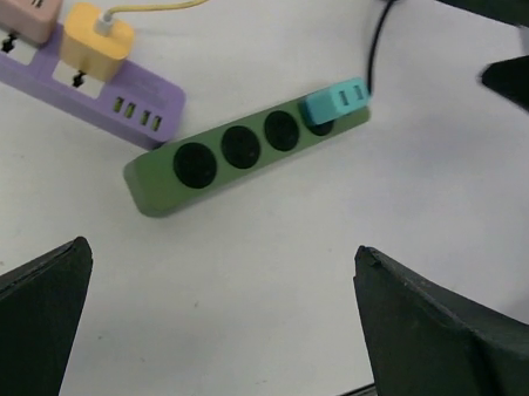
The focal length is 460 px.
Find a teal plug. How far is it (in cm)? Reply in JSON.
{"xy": [344, 97], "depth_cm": 38.0}
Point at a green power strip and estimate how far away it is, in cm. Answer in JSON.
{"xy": [180, 172], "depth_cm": 35.4}
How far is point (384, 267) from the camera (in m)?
0.120
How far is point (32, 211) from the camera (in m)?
0.330
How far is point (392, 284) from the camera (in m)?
0.113
